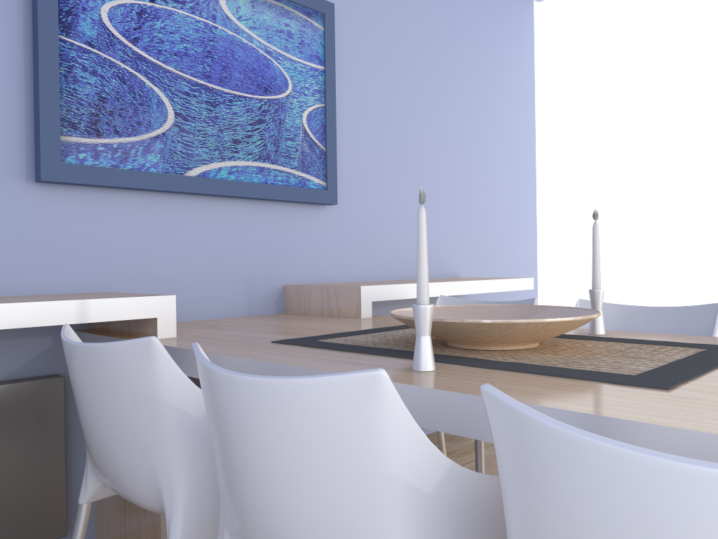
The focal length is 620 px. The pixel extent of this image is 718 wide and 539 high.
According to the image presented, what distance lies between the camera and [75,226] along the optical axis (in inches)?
80.7

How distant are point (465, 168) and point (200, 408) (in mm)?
2726

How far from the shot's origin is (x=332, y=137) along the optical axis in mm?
2776

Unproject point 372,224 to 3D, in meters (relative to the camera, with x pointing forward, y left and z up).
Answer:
(3.06, -0.07, 0.22)

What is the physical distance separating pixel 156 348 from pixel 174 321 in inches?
26.1

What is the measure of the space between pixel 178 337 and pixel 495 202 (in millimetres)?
2542

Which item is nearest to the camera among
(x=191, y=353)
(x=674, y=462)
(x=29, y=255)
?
(x=674, y=462)

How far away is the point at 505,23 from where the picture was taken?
3.95 m

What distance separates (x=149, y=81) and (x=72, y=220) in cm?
55

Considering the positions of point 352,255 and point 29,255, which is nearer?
point 29,255

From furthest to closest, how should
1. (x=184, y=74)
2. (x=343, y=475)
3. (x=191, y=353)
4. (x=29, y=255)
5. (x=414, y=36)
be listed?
(x=414, y=36), (x=184, y=74), (x=29, y=255), (x=191, y=353), (x=343, y=475)

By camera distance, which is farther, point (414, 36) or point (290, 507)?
point (414, 36)

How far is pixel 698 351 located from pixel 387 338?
28.9 inches

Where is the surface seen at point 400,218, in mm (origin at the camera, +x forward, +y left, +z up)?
(3211, -212, 263)

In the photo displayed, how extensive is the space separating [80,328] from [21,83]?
0.80m

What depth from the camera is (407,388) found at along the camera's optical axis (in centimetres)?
103

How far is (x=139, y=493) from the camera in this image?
125cm

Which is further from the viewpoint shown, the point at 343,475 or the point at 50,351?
the point at 50,351

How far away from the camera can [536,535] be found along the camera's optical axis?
1.95 ft

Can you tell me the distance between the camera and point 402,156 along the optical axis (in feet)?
10.6

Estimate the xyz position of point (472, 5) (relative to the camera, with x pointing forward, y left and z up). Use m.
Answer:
(3.69, -0.67, 1.57)

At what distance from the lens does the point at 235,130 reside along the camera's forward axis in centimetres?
242

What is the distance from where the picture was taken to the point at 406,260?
10.6 ft
